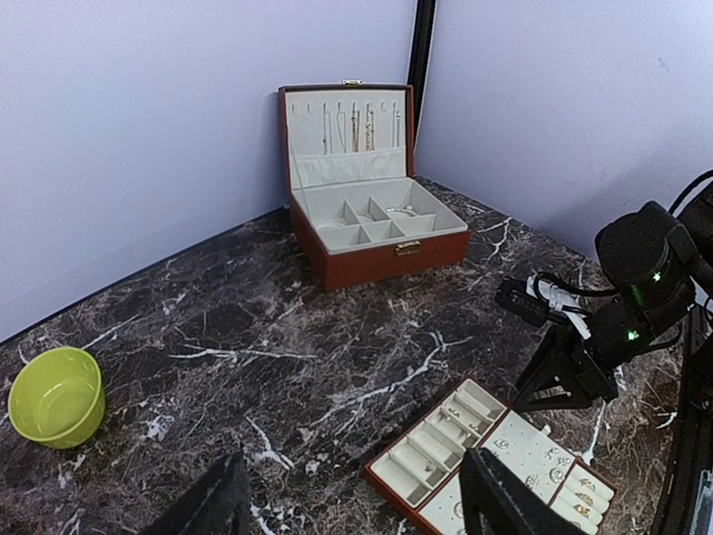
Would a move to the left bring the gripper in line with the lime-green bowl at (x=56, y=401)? Yes.
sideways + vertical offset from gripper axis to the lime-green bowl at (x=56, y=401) Left by 31.6 centimeters / down by 16.9 centimeters.
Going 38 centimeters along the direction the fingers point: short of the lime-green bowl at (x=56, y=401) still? No.
